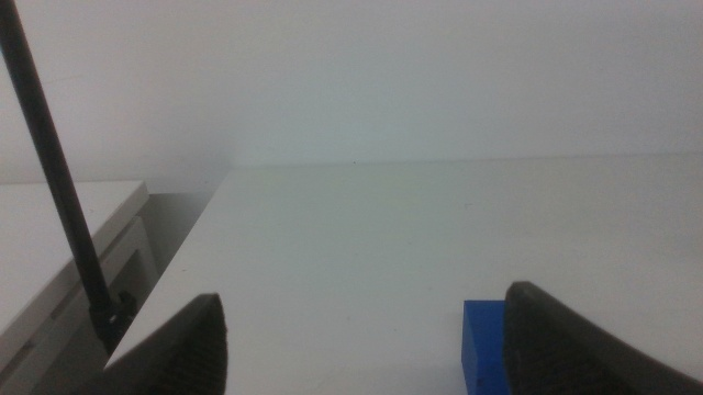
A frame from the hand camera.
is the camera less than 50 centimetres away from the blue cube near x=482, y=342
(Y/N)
Y.
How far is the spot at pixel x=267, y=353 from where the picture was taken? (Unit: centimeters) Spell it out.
Thirty-five centimetres.
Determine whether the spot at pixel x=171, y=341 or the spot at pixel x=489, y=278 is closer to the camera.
The spot at pixel x=171, y=341.
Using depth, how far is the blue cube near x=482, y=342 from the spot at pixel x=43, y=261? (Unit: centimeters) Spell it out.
Forty-two centimetres.
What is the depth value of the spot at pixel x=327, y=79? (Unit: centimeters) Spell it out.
Fifty-nine centimetres.
